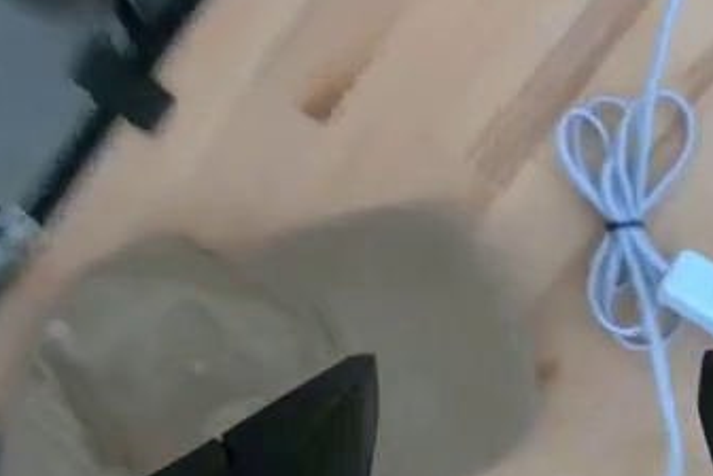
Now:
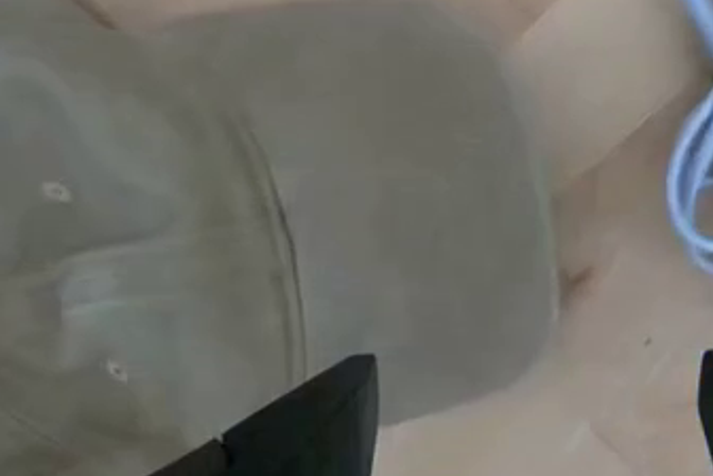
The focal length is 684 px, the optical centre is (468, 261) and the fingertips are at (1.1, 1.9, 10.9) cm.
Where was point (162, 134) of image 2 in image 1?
[264, 320]
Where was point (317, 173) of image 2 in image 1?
[369, 327]
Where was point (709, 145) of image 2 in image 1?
[611, 268]
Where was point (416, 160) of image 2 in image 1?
[430, 308]
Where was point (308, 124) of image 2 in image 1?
[359, 298]
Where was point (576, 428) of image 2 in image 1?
[566, 474]
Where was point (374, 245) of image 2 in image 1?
[409, 365]
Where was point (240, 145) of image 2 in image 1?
[317, 319]
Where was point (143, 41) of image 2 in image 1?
[242, 263]
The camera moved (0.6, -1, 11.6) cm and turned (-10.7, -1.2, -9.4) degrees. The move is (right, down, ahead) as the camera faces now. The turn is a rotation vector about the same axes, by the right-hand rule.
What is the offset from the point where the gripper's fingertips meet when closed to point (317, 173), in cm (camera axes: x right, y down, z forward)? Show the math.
In image 1: (369, 327)
Lens distortion: small
With the camera's turn undone = (369, 327) rotated by (10.7, 1.2, 9.4) degrees = (384, 184)
Shift in x = 384 - 317 = 67 px
Pixels from centre = 384 - 468 = -84 px
Depth = (focal length · move right - pixels from centre · move ahead) / shift = (684 · 0.6 - (-84) · 11.6) / 67 = (410.4 - (-974.4)) / 67 = 1384.8 / 67 = 20.7 cm
Right of the camera = (x - centre x) · depth / focal length = (317 - 468) · 20.7 / 684 = -4.6 cm
Down from the camera = (y - centre y) · depth / focal length = (173 - 261) · 20.7 / 684 = -2.7 cm
From the fingertips = (right, down, depth) - fingertips = (-4.6, -2.7, 20.7) - (1.1, 1.9, 10.9) = (-5.7, -4.6, 9.8) cm
Between the fingers? no
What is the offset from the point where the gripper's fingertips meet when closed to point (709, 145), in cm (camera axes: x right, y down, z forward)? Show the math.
In image 1: (611, 268)
Lens distortion: small
With the camera's turn undone = (611, 268) rotated by (10.7, 1.2, 9.4) degrees = (635, 164)
Shift in x = 635 - 709 = -74 px
Pixels from centre = 635 - 468 = 167 px
Depth = (focal length · move right - pixels from centre · move ahead) / shift = (684 · 0.6 - 167 · 11.6) / (-74) = (410.4 - 1937.2) / (-74) = -1526.8 / (-74) = 20.6 cm
Right of the camera = (x - centre x) · depth / focal length = (709 - 468) · 20.6 / 684 = 7.3 cm
Down from the camera = (y - centre y) · depth / focal length = (145 - 261) · 20.6 / 684 = -3.5 cm
From the fingertips = (right, down, depth) - fingertips = (7.3, -3.5, 20.6) - (1.1, 1.9, 10.9) = (6.2, -5.4, 9.7) cm
Between the fingers? no
